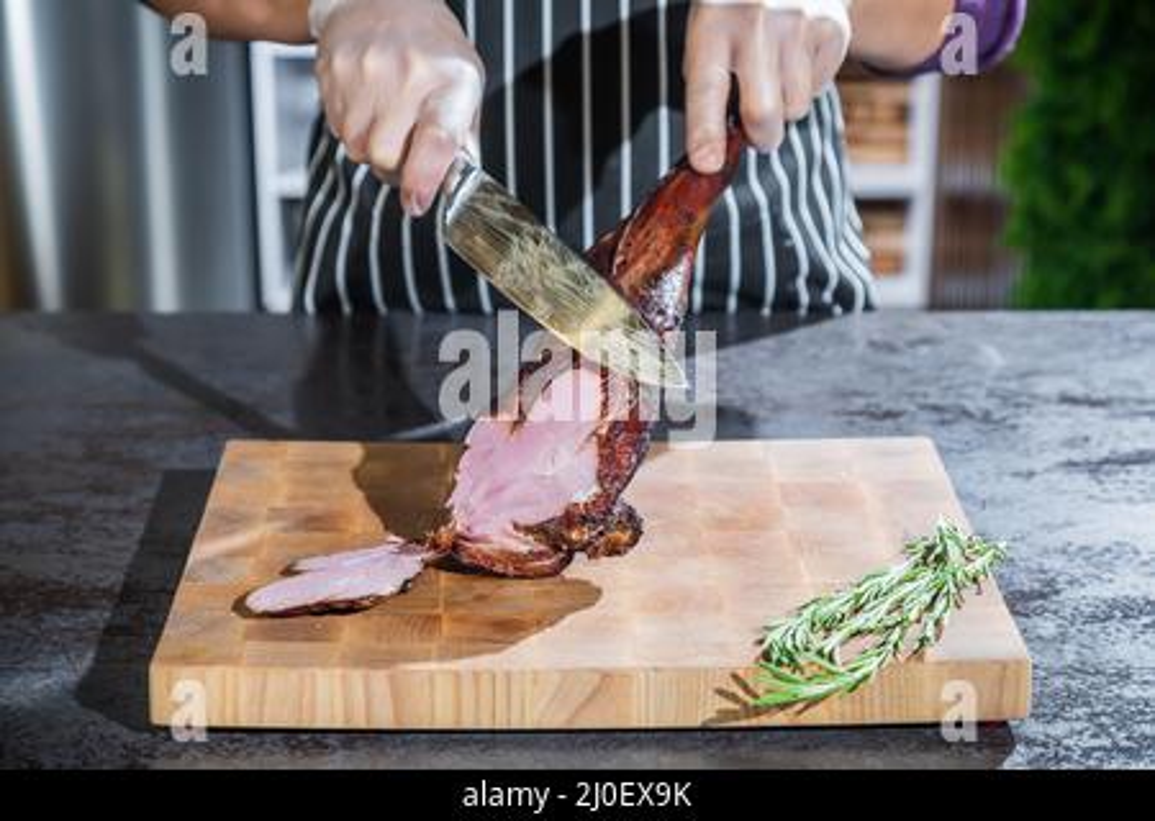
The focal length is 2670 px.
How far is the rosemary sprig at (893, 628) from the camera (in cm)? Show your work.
Edges: (751, 700), (1004, 549)
Actual size ≈ 14.0 cm
Size in pixels = √((1004 − 751)² + (700 − 549)²) = 295 px
Distance from the camera = focal length × actual size ÷ size in pixels = 2670 × 14.0 ÷ 295 = 126.7 cm
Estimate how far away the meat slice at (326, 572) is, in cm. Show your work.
Edges: (242, 601), (430, 559)
Actual size ≈ 9.4 cm
Size in pixels = √((430 − 242)² + (601 − 559)²) = 193 px
Distance from the camera = focal length × actual size ÷ size in pixels = 2670 × 9.4 ÷ 193 = 130.0 cm
